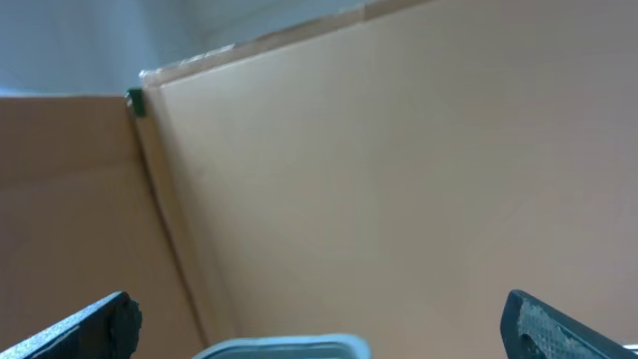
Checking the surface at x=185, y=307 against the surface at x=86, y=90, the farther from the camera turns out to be the surface at x=86, y=90.
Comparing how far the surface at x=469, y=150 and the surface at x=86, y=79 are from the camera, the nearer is the surface at x=469, y=150.
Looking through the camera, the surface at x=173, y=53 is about 2350 millimeters away.
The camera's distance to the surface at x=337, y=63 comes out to 729 millimeters.
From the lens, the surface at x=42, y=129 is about 614 millimeters away.
